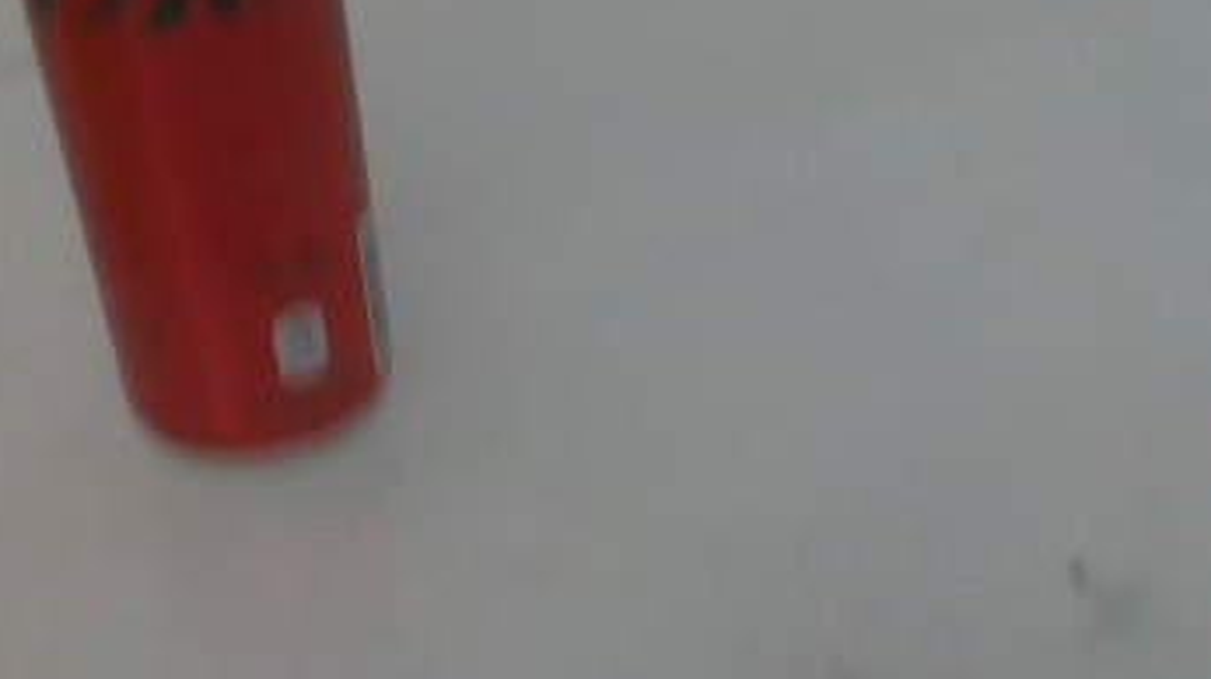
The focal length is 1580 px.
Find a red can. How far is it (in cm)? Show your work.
Pixel: (201, 155)
Opposite edges: (68, 169), (360, 130)
Span in pixels = √((360 - 68)² + (169 - 130)²) = 295 px
Real span ≈ 5.2 cm
Depth = focal length × real span / span in pixels = 1580 × 5.2 / 295 = 27.9 cm
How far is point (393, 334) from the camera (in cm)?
36.7
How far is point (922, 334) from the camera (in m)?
0.353
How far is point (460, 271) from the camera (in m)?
0.387
